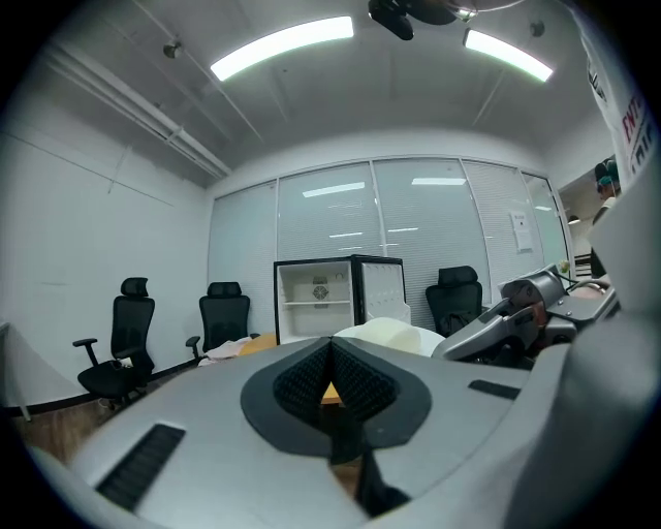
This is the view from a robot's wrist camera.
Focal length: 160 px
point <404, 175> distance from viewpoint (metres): 1.38
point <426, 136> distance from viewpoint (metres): 1.36
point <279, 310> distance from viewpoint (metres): 0.72
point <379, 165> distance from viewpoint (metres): 1.44
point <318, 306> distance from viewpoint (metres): 0.89
